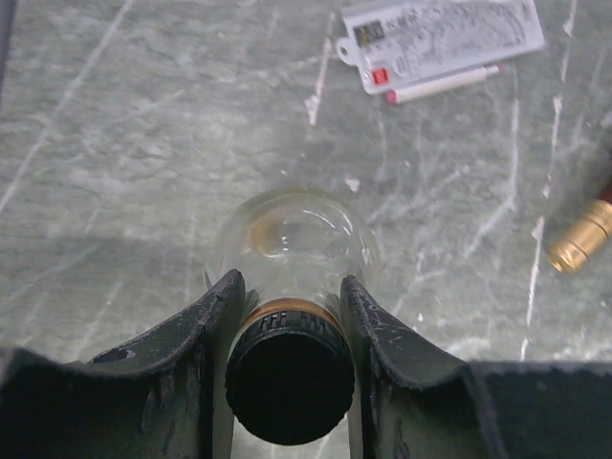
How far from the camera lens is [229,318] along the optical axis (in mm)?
109

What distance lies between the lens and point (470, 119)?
376 mm

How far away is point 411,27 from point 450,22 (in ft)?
0.121

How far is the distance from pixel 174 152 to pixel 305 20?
16.8cm

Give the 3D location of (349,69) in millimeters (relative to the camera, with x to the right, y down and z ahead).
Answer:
(40, -145, 374)

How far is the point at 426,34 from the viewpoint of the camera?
0.372 m

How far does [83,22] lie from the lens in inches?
14.62

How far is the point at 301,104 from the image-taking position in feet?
1.225

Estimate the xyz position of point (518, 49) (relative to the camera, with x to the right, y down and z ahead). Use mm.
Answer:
(196, -166, 375)

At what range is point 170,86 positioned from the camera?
14.63 inches

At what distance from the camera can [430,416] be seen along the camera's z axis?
47 millimetres

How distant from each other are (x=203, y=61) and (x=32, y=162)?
0.579 feet

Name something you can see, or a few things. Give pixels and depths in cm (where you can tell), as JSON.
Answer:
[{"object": "clear glass bottle", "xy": [296, 234]}, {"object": "black cap", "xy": [290, 374], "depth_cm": 10.2}]

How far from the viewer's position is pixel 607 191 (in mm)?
336

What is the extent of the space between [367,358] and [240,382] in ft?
0.132
